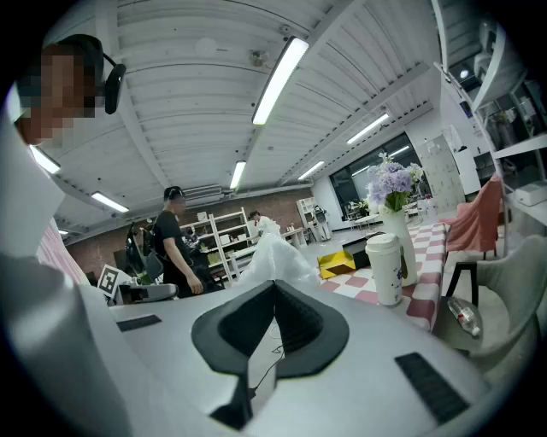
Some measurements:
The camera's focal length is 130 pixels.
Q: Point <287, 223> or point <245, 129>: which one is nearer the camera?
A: point <245, 129>
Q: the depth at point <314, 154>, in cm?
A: 351
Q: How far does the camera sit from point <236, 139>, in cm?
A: 227
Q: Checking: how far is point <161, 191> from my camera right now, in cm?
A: 282
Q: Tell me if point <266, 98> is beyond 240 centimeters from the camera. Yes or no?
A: No
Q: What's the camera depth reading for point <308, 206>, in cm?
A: 557
